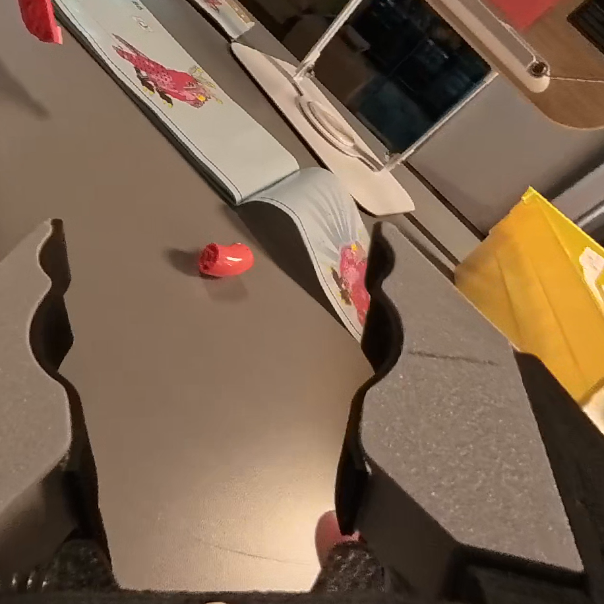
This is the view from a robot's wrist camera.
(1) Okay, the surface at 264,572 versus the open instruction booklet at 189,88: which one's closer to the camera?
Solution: The surface at 264,572
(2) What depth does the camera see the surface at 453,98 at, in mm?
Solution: ~4192 mm
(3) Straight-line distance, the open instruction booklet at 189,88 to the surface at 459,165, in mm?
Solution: ~4070 mm
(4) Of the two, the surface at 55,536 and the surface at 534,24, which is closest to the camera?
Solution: The surface at 55,536
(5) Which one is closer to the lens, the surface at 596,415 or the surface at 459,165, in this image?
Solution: The surface at 596,415
